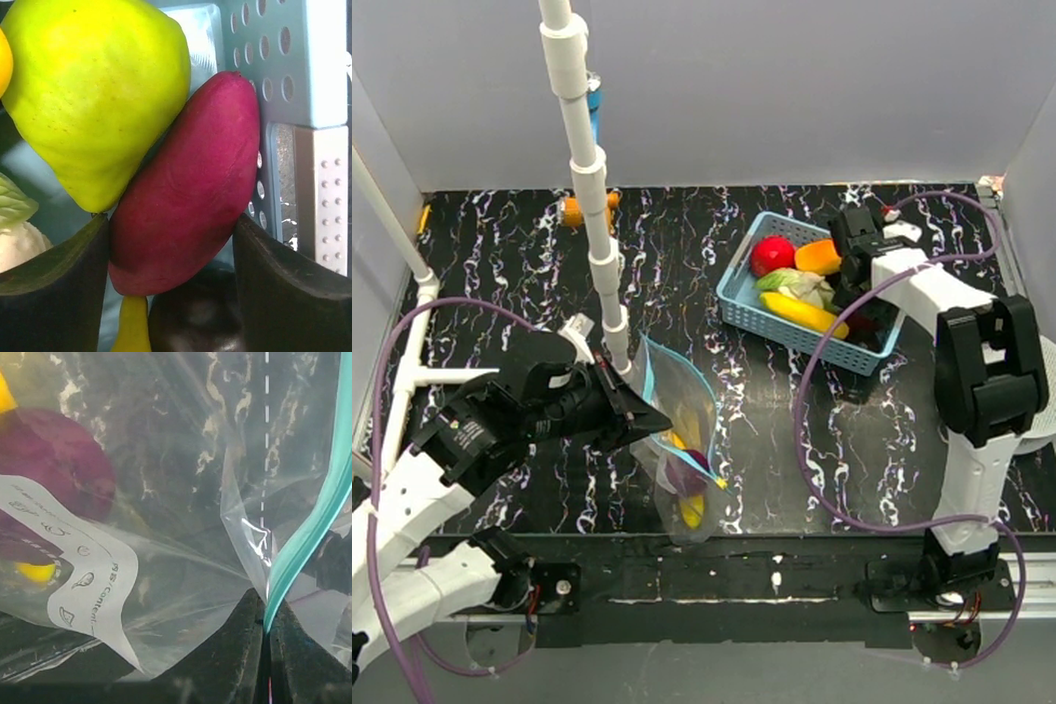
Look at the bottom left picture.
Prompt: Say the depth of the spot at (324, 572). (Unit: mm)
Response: Looks like 512 mm.

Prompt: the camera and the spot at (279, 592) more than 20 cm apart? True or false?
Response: false

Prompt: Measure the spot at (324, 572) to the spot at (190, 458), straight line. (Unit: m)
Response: Somewhere around 0.213 m.

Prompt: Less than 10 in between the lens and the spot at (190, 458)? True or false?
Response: false

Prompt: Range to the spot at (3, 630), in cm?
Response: Estimated at 35.3 cm.

